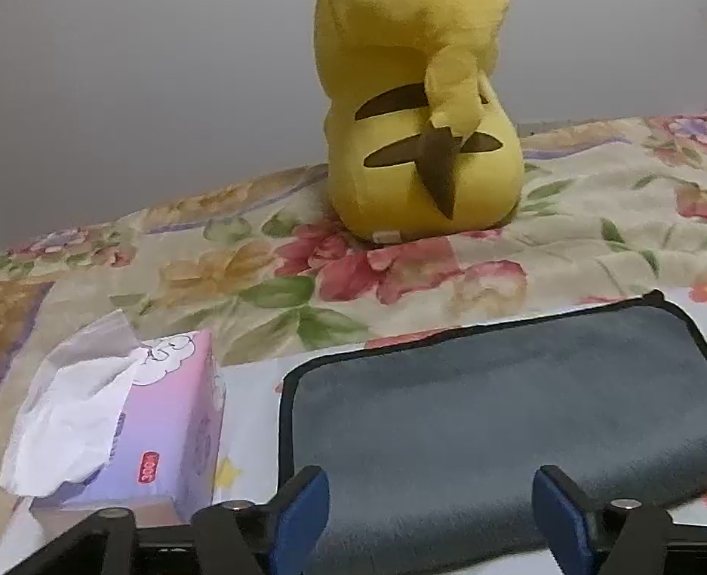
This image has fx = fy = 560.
Prompt: How far off is the grey towel at x=505, y=422 from whoever took this picture?
Response: 31 cm from the camera.

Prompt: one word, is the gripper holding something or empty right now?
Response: Empty

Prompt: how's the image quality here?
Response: Dim, a bit soft and grainy

Prompt: Depth estimate for the flowered bedspread at x=581, y=219, please.
Response: Looks like 61 cm.

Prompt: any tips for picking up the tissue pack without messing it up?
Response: Grip it lightly by the sides so it doesn't get crushed, and keep clear of the loose tissue on top.

Prompt: Along the viewing direction, how far away is the pink tissue box at x=158, y=422?
Response: About 29 cm.

